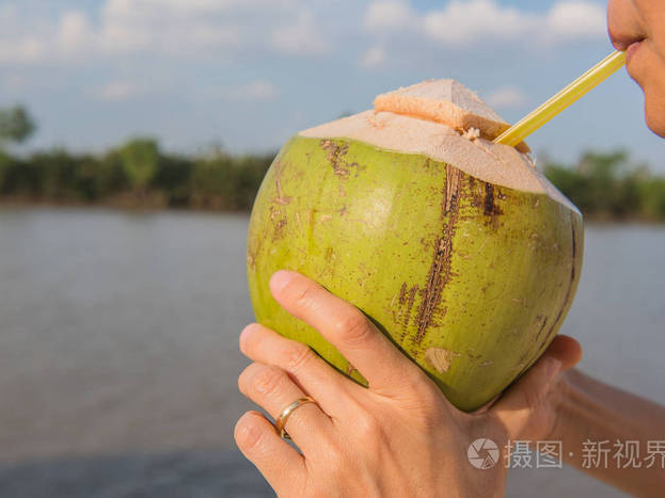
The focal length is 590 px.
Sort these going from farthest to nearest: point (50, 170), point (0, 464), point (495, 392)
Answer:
point (50, 170), point (0, 464), point (495, 392)

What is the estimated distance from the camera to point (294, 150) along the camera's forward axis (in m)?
1.16

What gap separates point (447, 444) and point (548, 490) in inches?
92.0

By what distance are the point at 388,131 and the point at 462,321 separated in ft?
1.22

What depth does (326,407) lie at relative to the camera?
1035 mm

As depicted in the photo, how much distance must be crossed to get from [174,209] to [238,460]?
21872mm

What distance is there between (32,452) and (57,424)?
1.02ft

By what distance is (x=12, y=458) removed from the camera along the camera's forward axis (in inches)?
124

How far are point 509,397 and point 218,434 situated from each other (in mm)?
2556

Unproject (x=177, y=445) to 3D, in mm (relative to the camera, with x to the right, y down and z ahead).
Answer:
(-876, 1111, 3313)

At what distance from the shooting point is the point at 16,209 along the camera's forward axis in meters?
20.8

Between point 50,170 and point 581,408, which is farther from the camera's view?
point 50,170

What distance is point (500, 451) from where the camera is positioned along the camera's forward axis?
116 cm

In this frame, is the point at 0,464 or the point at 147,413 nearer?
the point at 0,464

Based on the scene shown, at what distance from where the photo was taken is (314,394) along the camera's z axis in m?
1.05

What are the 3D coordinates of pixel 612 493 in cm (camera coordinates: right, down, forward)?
(142, 124, 298)

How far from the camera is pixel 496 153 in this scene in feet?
3.55

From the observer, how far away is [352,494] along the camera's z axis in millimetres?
1005

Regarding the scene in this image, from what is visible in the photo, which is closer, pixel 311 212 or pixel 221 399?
pixel 311 212

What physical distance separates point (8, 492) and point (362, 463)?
2.62 metres

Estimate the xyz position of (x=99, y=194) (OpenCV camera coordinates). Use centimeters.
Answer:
(-1006, -236, 2530)

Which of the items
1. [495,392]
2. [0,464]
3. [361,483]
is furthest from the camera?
[0,464]

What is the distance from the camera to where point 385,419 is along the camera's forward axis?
3.32ft
